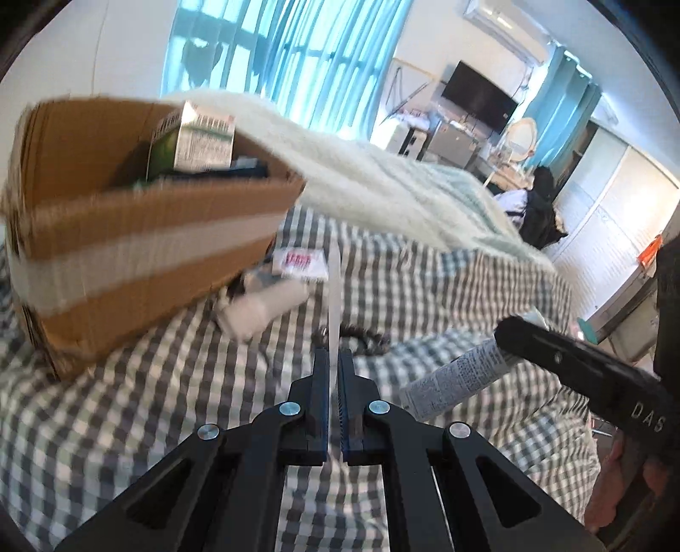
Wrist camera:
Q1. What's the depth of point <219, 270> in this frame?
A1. About 9 inches from the camera.

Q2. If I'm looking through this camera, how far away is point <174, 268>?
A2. The camera is 6 inches from point <174, 268>.

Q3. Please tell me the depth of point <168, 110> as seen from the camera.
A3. Close to 9 inches.

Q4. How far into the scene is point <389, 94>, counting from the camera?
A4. 69 inches from the camera.

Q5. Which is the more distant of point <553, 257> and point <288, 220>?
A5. I'd go with point <553, 257>.

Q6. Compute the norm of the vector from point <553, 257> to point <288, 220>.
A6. Approximately 92 inches.

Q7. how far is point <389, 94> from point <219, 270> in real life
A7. Close to 93 inches.

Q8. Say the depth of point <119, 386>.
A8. Looks like 6 inches.

